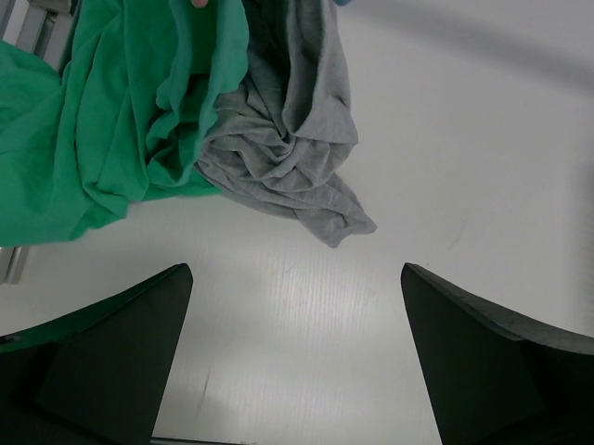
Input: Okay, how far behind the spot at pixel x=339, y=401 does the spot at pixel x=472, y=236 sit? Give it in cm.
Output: 6.0 cm
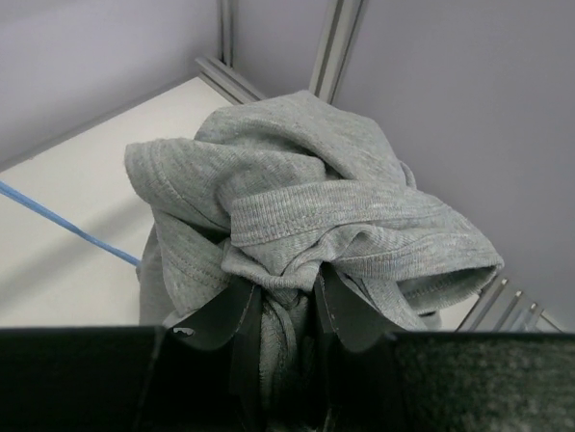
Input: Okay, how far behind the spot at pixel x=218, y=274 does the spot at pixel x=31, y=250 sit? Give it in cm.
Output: 45.0 cm
